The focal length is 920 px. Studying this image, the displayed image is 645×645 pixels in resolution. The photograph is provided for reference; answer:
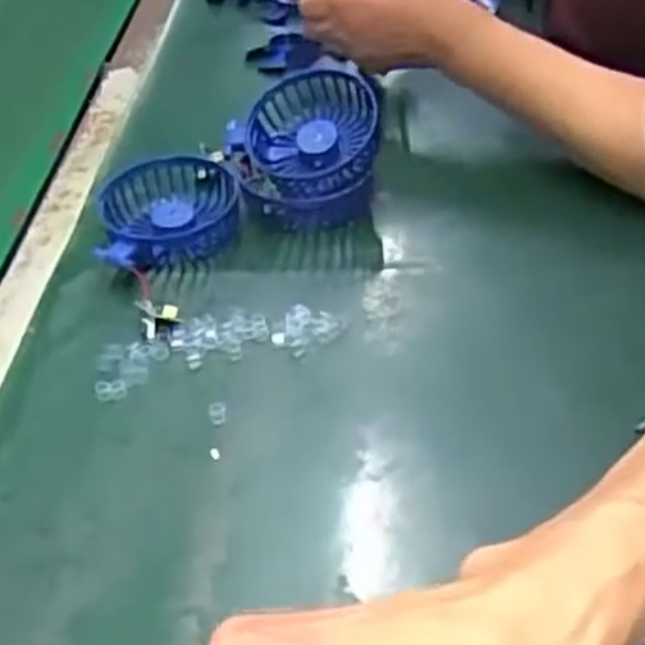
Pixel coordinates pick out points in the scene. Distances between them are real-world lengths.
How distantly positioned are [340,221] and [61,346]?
0.192 meters

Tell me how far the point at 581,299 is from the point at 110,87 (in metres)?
0.437

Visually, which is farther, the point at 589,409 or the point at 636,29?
the point at 636,29

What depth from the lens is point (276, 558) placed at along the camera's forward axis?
419 millimetres

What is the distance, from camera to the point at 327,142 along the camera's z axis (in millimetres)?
598

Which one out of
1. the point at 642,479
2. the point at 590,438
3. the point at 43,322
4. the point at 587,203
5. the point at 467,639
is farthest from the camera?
the point at 587,203

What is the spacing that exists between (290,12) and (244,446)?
492 mm

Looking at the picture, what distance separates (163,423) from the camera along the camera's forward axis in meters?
0.485

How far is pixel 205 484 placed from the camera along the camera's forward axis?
17.89 inches

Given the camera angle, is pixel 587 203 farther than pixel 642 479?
Yes

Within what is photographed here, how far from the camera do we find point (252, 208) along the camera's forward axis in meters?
0.592

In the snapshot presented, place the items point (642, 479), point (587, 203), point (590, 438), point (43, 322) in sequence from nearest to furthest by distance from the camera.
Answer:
point (642, 479) < point (590, 438) < point (43, 322) < point (587, 203)

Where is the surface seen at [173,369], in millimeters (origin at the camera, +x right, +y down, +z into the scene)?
(-83, 26, 512)

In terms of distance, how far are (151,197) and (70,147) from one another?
0.356 feet

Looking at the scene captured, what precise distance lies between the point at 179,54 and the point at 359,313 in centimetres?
36.1

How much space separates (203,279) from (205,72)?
0.276m

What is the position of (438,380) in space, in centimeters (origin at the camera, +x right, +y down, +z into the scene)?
(6.3, 3.1, 50.8)

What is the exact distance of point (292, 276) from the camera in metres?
0.561

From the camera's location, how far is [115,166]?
2.220 ft

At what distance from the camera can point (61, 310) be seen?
1.824 ft

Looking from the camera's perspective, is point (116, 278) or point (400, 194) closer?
point (116, 278)

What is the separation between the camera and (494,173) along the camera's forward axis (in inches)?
25.80

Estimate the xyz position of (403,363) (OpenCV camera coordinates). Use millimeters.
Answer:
(45, 23, 515)
